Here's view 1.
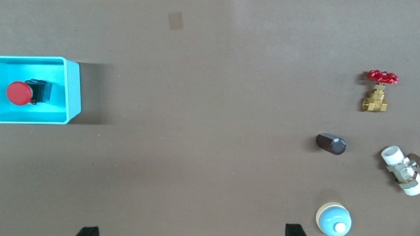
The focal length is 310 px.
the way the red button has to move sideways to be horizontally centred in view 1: right.
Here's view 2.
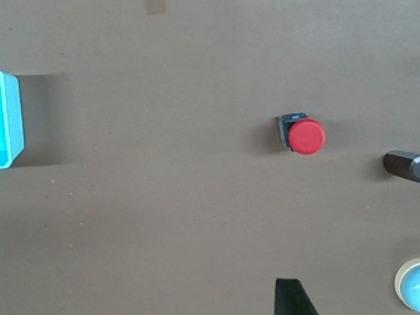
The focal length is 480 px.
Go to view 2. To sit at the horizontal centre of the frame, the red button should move left.
